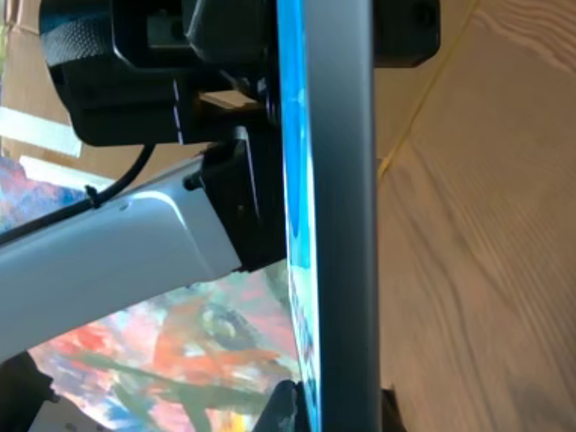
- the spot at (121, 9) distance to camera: 152 mm.
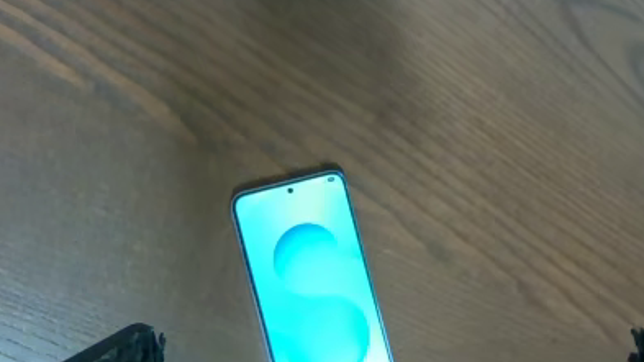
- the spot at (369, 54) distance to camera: 354 mm.
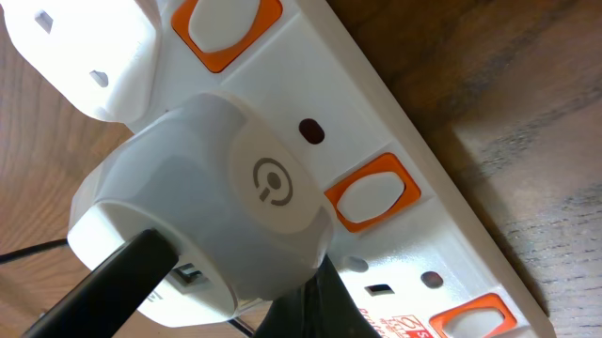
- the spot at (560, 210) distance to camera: 86 mm.
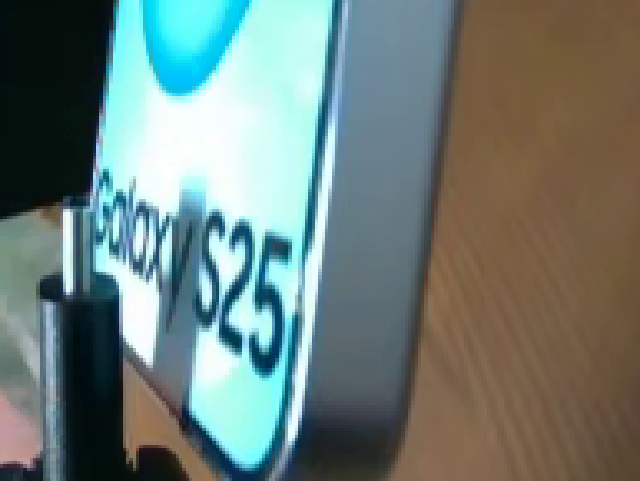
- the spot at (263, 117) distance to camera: 71 mm.
